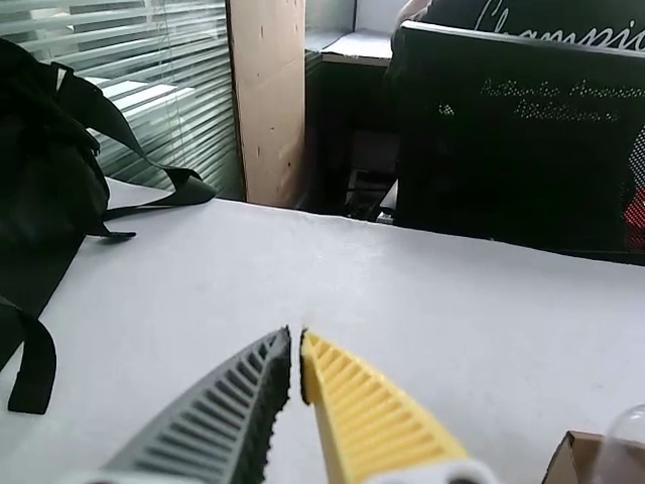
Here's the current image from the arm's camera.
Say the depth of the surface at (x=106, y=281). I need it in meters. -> It's about 0.409 meters away.
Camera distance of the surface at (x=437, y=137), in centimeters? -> Depth: 57.7 centimeters.
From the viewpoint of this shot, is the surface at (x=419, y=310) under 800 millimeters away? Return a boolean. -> true
